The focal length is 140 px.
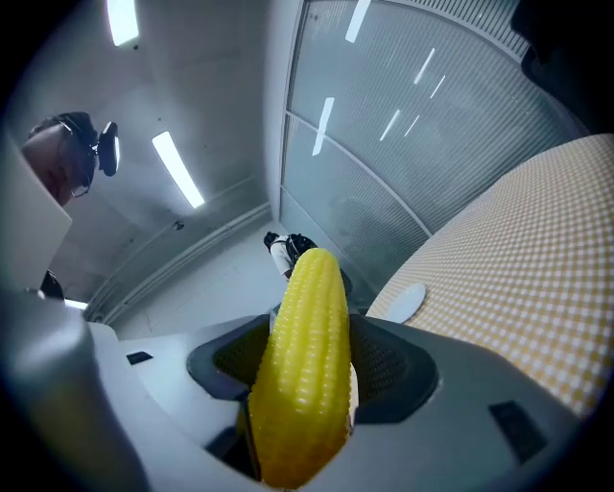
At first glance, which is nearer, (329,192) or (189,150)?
(329,192)

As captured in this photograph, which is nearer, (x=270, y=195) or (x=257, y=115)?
(x=257, y=115)

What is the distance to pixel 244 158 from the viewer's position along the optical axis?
8.437ft

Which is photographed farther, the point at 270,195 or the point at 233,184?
the point at 270,195

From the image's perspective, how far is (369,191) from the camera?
108.0cm

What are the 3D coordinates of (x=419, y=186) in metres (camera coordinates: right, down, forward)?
(0.712, -0.375, 0.754)

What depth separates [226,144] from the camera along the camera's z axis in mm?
2106

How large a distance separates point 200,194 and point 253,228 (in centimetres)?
155.3

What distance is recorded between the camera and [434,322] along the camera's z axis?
248 millimetres

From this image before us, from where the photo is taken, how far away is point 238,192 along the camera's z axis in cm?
277.8

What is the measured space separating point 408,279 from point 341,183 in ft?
3.396

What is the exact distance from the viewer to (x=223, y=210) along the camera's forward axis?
283.4 centimetres

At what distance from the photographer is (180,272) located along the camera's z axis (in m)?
2.530

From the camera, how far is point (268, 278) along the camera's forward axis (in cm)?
281.9

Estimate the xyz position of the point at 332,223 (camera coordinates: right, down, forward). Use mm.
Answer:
(295, -268, 1718)

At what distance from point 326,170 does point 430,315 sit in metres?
1.371

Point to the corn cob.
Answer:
(305, 365)

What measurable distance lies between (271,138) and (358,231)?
161.9 cm
